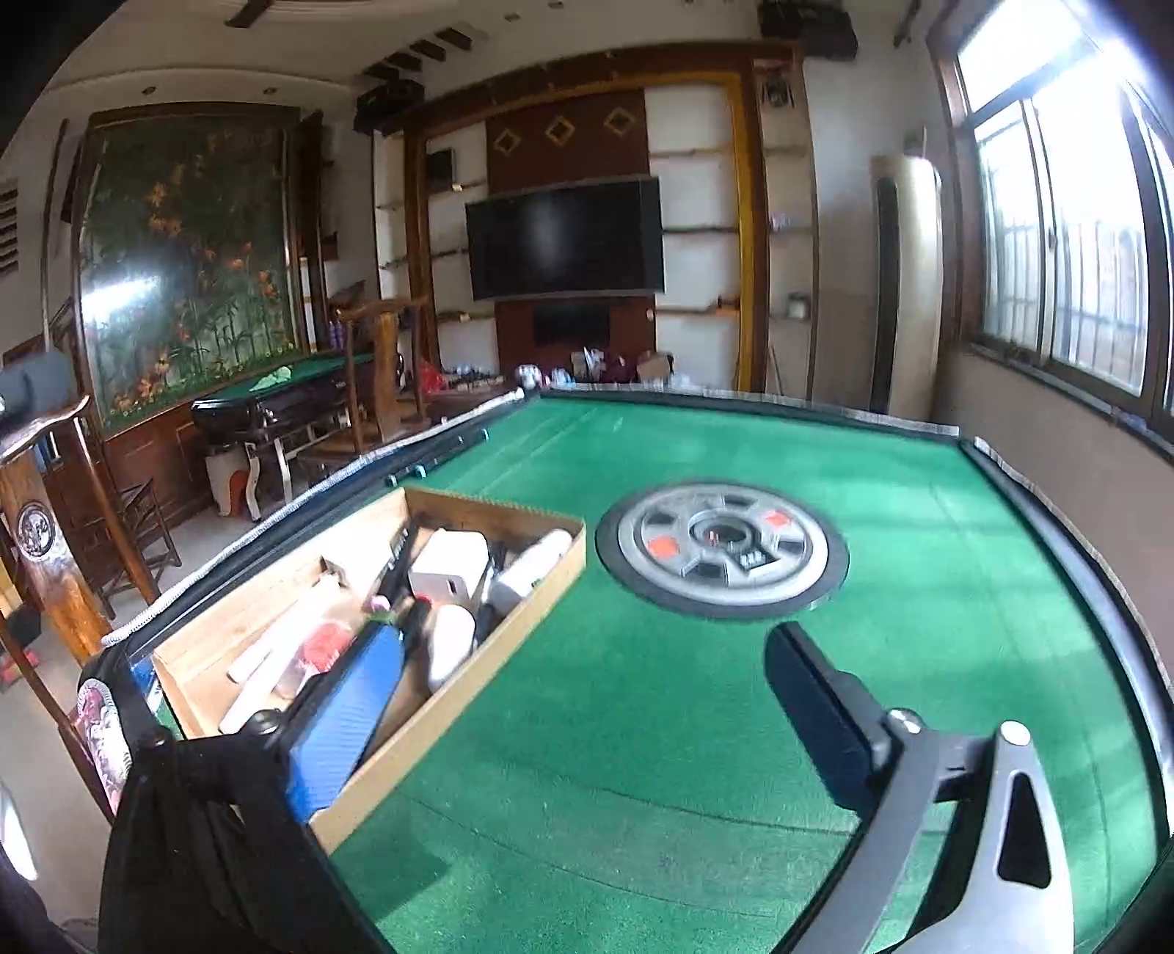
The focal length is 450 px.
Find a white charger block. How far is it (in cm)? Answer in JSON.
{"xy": [450, 563], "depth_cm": 31.8}
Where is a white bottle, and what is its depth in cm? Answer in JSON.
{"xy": [530, 571], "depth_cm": 30.0}
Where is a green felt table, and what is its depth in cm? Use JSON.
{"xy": [918, 558], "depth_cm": 32.6}
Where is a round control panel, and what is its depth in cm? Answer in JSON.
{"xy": [723, 551], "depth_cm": 36.3}
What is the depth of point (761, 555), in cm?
35.4
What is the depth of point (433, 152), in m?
2.384
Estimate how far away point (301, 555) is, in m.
0.323
